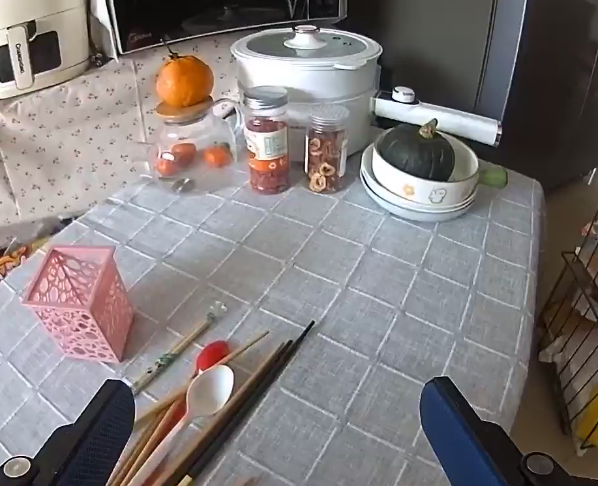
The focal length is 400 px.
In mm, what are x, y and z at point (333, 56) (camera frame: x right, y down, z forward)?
(52, -272, 540)

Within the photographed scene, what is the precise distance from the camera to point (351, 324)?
0.413 meters

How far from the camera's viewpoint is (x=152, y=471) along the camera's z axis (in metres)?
0.288

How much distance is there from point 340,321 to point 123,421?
0.336 meters

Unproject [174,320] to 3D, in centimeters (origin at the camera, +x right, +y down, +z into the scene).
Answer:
(-13.3, 8.2, 41.1)

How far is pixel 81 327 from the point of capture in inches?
12.75

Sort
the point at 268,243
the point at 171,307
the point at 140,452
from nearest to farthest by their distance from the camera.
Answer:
the point at 140,452, the point at 171,307, the point at 268,243

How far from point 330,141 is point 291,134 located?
67 millimetres

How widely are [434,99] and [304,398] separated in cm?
72.8

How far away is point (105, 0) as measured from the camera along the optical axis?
0.540 metres

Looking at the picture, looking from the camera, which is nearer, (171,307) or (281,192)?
(171,307)

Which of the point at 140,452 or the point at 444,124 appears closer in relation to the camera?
the point at 140,452

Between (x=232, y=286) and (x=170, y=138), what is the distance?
0.806 feet

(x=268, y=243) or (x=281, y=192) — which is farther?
(x=281, y=192)

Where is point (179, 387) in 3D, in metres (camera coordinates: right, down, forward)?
(-0.114, 0.137, 0.355)

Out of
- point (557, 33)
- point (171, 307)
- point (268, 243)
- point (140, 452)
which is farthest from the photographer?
point (557, 33)

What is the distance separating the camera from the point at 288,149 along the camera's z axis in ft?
1.917

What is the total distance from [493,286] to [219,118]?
0.437 meters

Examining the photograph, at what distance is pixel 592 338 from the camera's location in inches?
19.07

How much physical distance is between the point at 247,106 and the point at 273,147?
2.59 inches

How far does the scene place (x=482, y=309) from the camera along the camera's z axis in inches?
16.69

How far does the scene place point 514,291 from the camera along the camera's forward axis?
441mm

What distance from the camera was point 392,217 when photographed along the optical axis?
54.1 cm
